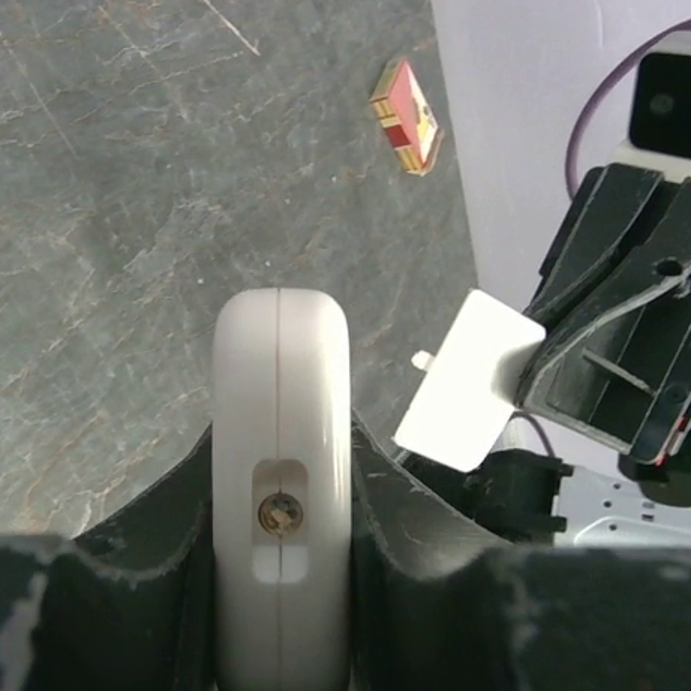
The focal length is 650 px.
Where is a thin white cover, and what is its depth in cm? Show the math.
Position in the image: (468, 378)
Opposite edges: (433, 459), (499, 303)
Apparent span = sqrt((499 - 433)^2 + (459 - 303)^2) = 169 px
True span: about 4.8 cm
Depth = focal length * true span / apparent span = 650 * 4.8 / 169 = 18.5 cm
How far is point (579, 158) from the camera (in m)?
0.732
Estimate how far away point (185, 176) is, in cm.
42.1
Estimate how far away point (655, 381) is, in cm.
22.7
